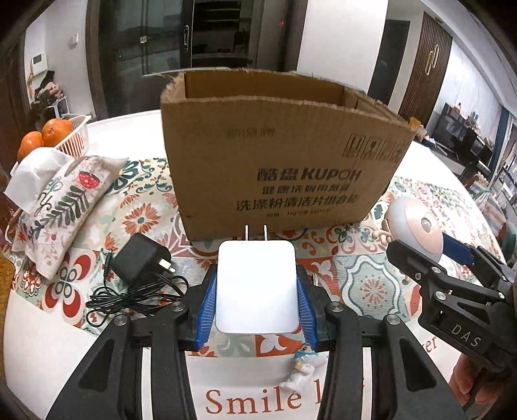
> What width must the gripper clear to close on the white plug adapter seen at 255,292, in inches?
1.7 inches
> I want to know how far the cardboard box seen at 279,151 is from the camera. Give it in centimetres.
13.9 centimetres
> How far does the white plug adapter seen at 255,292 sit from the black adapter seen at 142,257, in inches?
4.7 inches
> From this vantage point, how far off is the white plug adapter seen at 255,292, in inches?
3.9 inches
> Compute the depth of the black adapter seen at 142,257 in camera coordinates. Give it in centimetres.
15.9 centimetres
